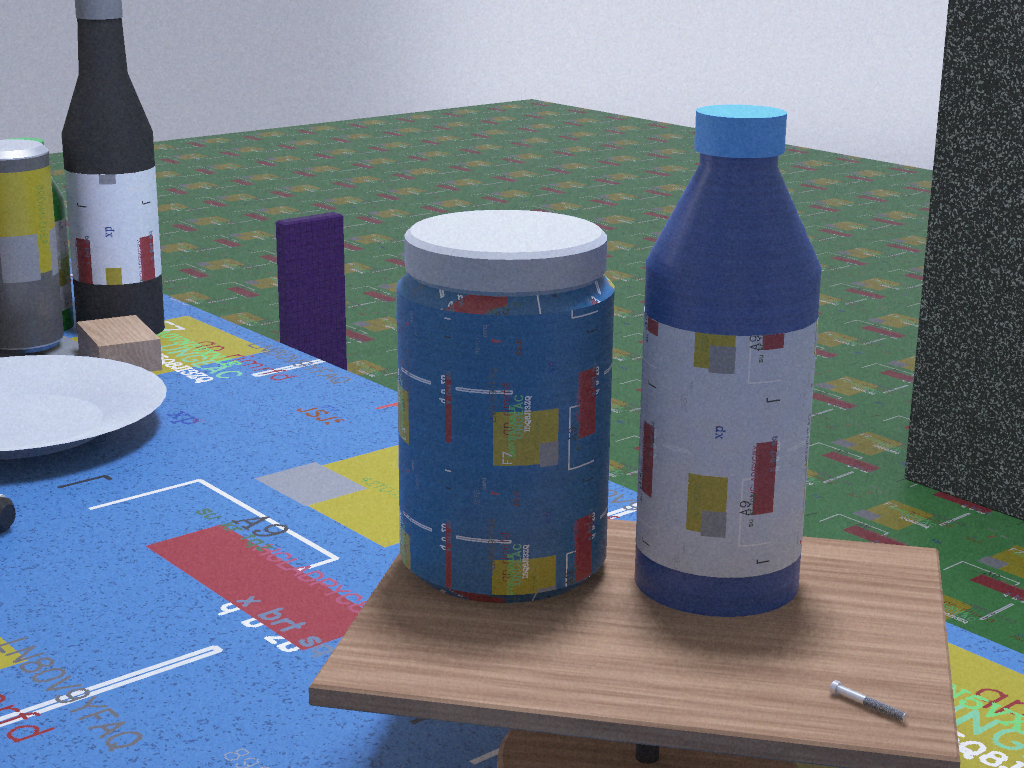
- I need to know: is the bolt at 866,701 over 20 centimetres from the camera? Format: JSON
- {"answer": true}
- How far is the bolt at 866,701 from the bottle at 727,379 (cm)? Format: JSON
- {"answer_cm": 11.2}
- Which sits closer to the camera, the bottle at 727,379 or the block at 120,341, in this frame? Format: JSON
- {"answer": "bottle"}
